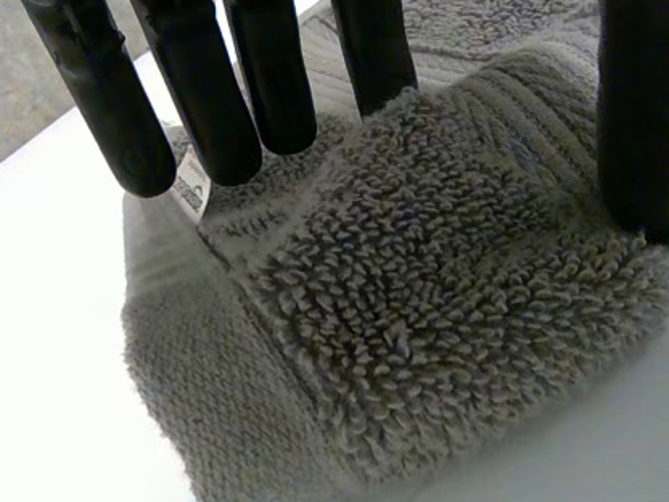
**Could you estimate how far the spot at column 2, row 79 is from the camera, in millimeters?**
529 millimeters.

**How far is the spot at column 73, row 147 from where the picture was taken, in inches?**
19.1 inches.

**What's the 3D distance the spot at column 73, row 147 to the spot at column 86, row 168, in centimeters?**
5.7 centimeters.

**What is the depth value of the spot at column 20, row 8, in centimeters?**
51.6 centimeters.

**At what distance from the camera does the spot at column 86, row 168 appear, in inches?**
17.4 inches.

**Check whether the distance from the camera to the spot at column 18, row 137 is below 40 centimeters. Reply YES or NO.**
NO.

